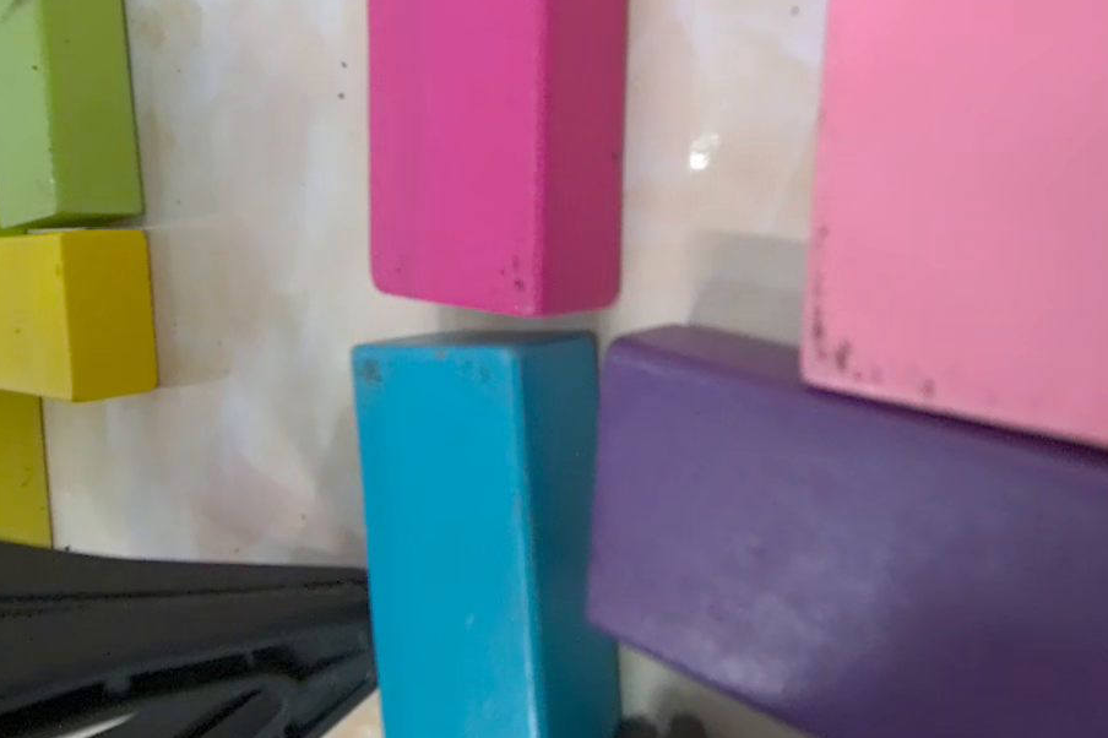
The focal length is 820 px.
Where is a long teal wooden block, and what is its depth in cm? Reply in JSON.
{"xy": [474, 407], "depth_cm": 8.9}
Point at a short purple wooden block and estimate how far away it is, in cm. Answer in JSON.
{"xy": [1071, 631], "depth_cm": 6.0}
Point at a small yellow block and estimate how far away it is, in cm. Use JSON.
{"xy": [50, 289], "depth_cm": 15.5}
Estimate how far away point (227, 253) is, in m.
0.147
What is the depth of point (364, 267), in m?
0.126
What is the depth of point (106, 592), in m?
0.098
